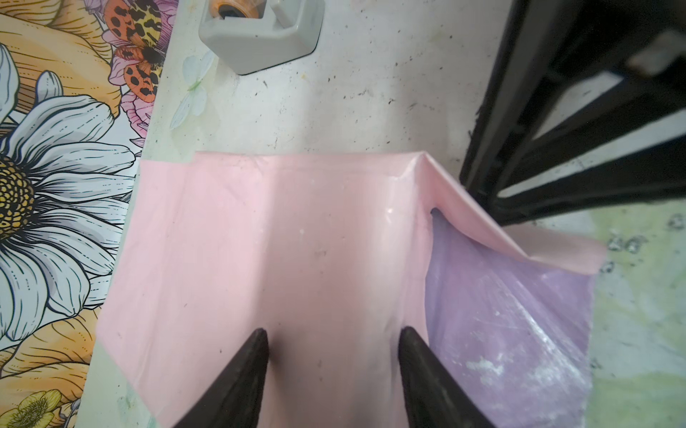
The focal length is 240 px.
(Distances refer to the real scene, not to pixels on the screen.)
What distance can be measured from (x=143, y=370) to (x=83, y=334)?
38.1 centimetres

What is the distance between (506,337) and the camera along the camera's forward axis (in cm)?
11.8

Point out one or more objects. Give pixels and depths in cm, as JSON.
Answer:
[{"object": "grey tape dispenser", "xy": [259, 33], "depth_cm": 21.2}]

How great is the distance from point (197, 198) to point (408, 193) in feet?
0.385

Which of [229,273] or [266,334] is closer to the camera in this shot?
[266,334]

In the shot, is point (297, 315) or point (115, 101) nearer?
point (297, 315)

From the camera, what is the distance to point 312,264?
0.092 m

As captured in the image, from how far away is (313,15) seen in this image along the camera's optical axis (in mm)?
210

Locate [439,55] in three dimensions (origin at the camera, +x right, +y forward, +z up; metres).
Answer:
(0.070, 0.160, 0.093)

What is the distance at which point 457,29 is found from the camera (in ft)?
0.513

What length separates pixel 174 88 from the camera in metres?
0.354

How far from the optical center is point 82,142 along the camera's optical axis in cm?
35.0

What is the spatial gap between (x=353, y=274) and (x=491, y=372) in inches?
3.79

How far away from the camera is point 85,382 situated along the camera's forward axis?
34.5 cm

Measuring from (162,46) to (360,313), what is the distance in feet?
1.807

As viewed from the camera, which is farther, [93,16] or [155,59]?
[155,59]

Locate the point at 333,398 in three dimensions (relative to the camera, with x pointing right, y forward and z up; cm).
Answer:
(0.0, 7.8, -5.8)

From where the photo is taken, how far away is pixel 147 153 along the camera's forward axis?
366 mm
